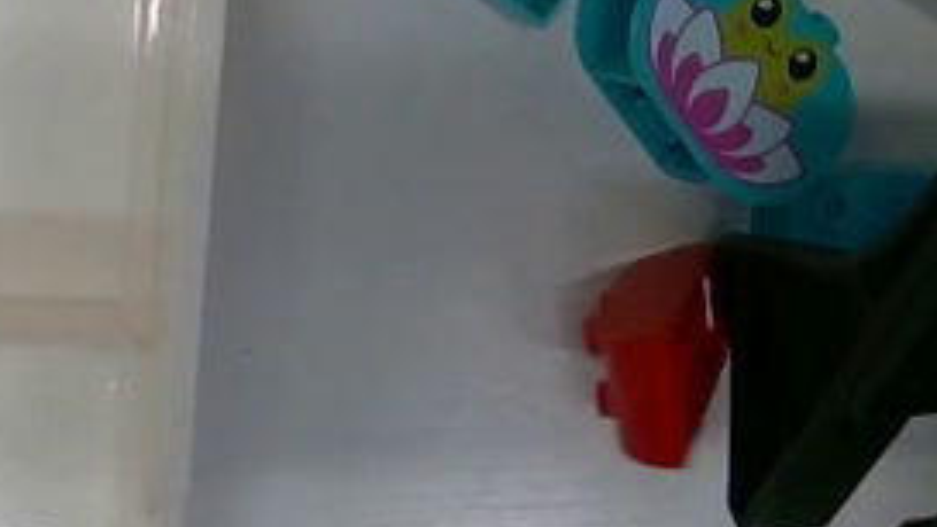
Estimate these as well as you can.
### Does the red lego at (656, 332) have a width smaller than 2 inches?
yes

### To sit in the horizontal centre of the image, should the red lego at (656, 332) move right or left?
left

